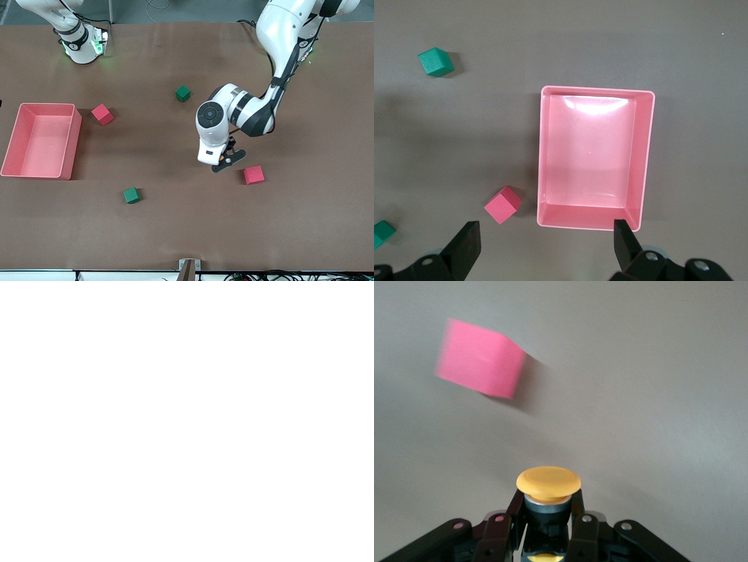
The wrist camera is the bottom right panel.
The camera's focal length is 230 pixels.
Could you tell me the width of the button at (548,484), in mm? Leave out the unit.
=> 38
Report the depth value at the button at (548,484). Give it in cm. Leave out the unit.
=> 13
